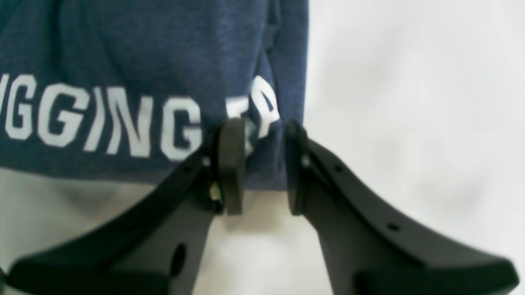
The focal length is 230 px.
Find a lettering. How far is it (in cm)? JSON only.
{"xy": [102, 119], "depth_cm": 12.7}
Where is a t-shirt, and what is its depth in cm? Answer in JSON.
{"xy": [123, 48], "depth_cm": 13.3}
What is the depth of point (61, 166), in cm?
12.6
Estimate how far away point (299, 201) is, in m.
0.096
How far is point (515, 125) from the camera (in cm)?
13.4
